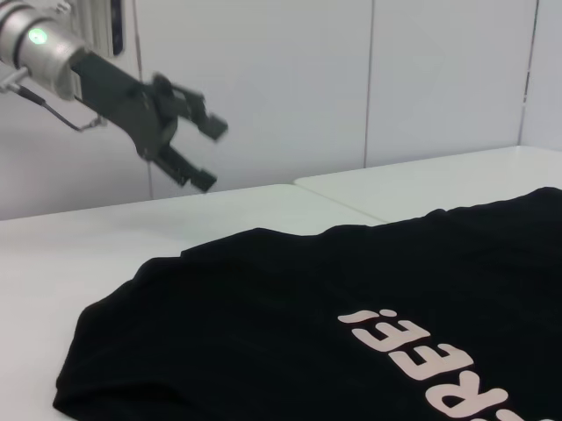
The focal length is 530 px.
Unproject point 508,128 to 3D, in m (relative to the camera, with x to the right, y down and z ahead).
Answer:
(0.483, -0.180, 1.166)

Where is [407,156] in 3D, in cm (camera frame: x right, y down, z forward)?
(24.2, -10.9, 106.0)

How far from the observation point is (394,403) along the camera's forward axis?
33.2cm

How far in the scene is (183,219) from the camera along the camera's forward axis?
0.698m

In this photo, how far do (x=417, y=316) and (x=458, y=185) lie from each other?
47.9cm

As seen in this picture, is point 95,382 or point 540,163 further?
point 540,163

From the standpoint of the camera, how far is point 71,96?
0.547 meters

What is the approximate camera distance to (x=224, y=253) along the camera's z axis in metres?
0.541

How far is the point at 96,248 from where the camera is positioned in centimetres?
60.2

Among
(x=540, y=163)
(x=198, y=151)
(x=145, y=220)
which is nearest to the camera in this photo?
(x=145, y=220)

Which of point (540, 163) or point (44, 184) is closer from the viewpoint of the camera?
point (44, 184)

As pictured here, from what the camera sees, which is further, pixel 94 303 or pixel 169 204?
pixel 169 204

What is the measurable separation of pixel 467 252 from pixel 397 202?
0.701 feet

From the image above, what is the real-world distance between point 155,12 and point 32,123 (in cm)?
23.5

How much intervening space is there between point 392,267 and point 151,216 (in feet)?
1.133

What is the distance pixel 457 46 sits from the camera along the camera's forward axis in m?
1.037

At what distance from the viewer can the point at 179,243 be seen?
616 mm

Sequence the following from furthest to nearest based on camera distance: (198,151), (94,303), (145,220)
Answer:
(198,151)
(145,220)
(94,303)

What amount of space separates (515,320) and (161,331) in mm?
282

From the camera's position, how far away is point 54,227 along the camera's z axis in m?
0.672

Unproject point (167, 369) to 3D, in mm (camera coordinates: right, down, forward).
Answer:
(-79, 106, 357)

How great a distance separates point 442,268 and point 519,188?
390mm

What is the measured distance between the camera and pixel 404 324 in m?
0.422
